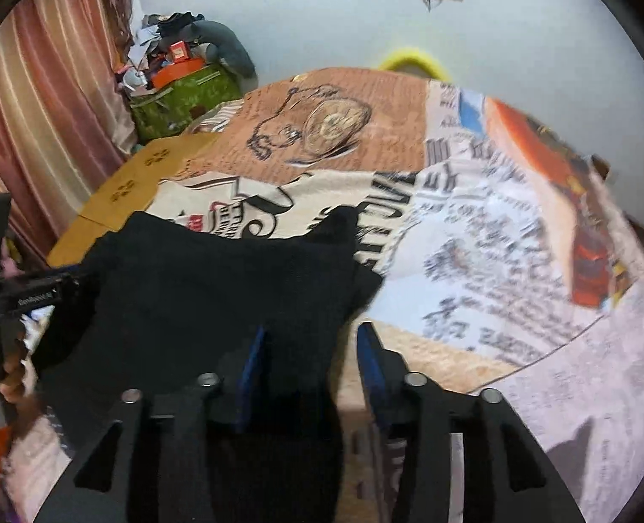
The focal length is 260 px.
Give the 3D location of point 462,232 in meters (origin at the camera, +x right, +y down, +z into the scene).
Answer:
(0.100, -0.021, 0.167)

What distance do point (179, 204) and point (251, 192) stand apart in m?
0.110

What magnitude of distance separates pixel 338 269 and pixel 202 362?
9.5 centimetres

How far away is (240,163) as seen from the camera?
383 mm

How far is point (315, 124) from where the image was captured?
1.349 feet

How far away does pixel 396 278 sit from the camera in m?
0.145

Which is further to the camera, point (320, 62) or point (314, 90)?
point (320, 62)

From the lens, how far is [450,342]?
11.4 cm

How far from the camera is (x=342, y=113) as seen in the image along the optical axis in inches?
15.30

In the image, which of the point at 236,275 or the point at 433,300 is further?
the point at 236,275

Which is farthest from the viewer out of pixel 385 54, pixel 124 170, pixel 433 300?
pixel 385 54

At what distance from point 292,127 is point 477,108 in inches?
13.80

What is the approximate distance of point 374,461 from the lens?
0.091 meters

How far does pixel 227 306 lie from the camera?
0.146m

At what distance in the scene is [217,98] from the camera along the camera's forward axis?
117.5 centimetres

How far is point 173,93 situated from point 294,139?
3.550ft

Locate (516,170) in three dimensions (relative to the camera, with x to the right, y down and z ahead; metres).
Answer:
(0.192, -0.090, 0.194)

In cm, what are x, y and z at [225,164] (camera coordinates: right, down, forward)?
(-15.3, -15.6, 38.1)

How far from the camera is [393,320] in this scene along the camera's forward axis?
5.00 inches

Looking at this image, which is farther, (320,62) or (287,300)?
(320,62)

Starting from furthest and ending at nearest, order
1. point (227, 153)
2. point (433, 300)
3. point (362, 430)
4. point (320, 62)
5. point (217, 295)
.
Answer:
1. point (320, 62)
2. point (227, 153)
3. point (217, 295)
4. point (433, 300)
5. point (362, 430)

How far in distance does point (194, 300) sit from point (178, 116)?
1.388 metres

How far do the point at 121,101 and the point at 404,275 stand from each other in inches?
73.61
